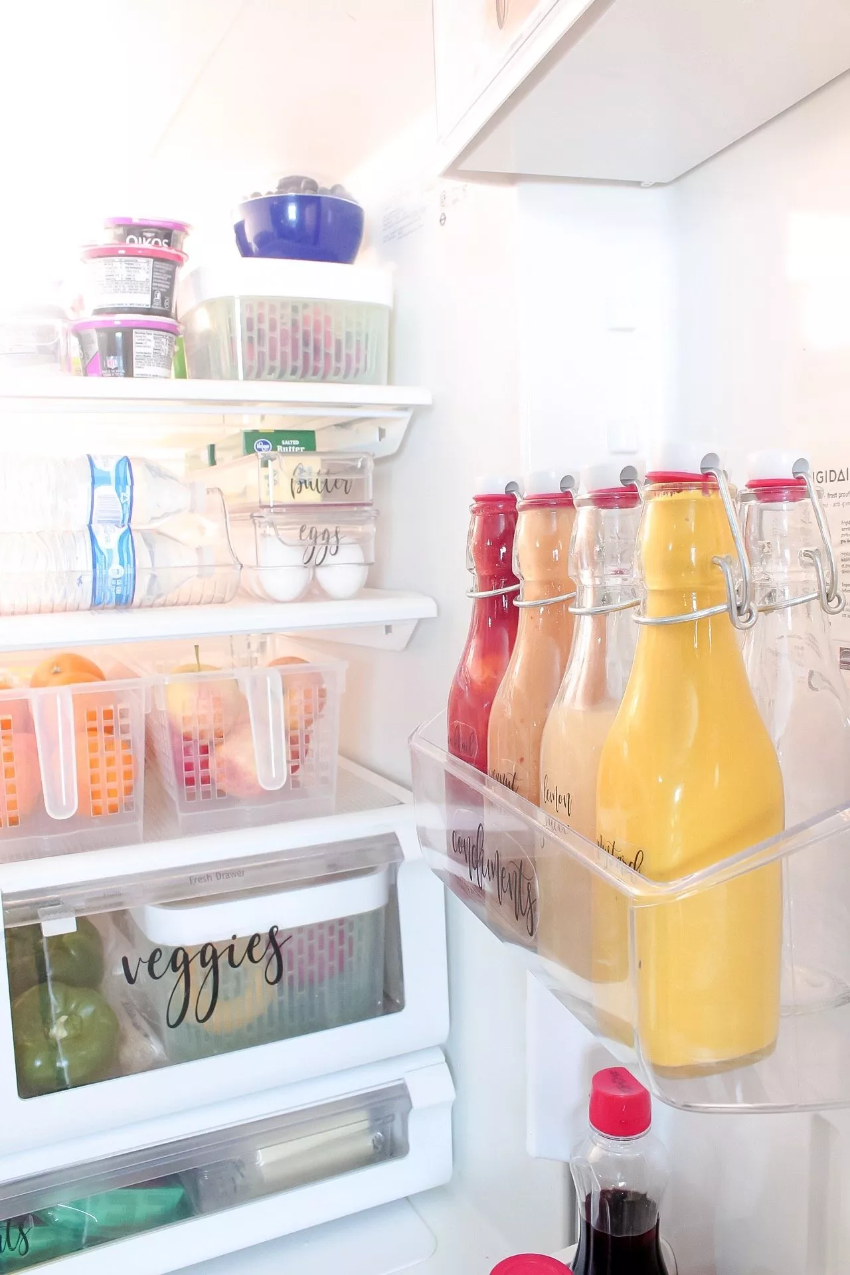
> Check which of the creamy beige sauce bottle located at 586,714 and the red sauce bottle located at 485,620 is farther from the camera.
the red sauce bottle
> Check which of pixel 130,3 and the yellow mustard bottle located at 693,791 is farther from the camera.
pixel 130,3
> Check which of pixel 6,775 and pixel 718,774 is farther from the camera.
pixel 6,775
